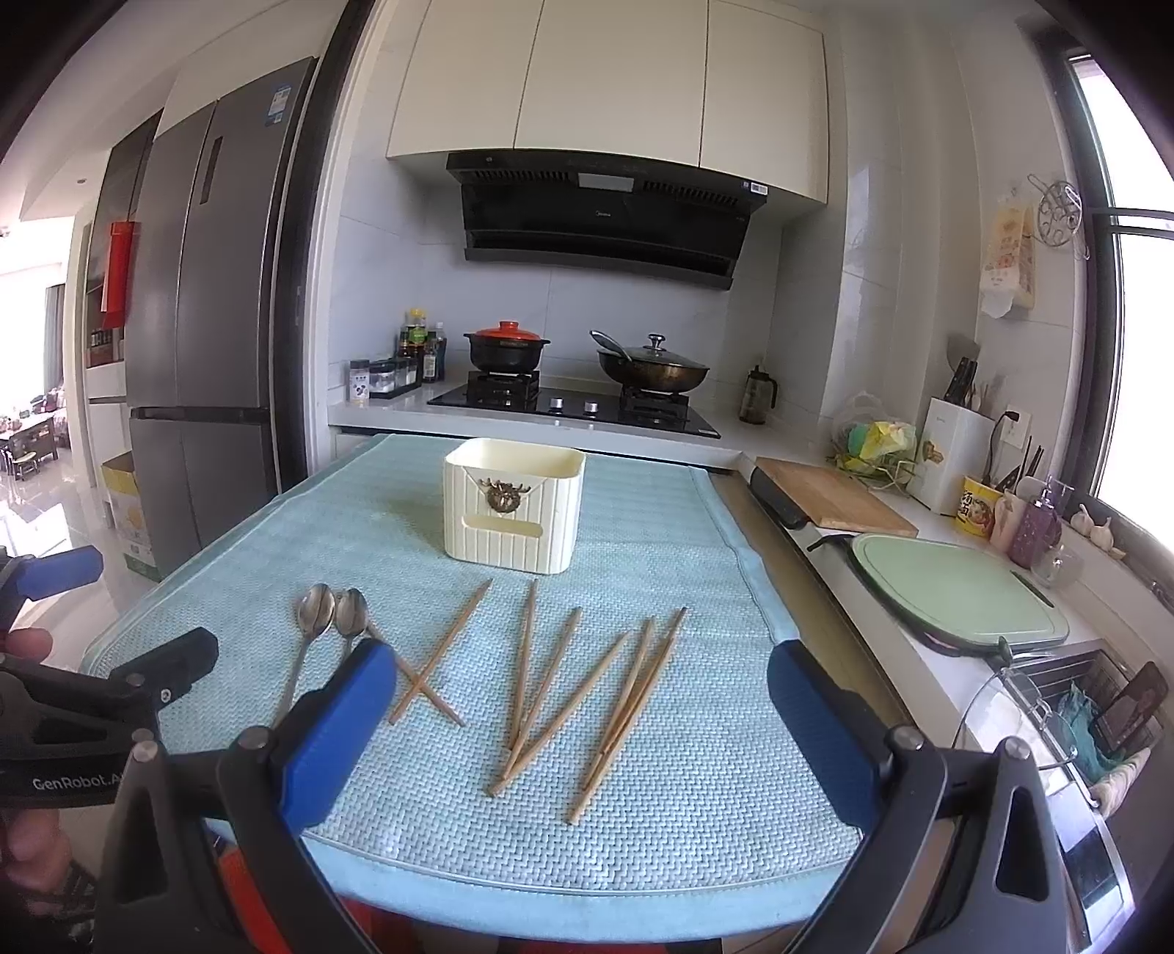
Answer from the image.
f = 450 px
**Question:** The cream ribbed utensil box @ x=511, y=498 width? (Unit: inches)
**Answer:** About 6.4 in.

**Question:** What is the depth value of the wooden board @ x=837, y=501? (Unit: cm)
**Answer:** About 68.6 cm.

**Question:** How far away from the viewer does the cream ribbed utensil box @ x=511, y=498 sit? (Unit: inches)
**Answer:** About 20.2 in.

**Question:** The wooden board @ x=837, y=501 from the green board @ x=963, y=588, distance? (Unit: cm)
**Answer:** About 28.2 cm.

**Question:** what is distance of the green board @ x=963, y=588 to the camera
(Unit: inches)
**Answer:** About 17.6 in.

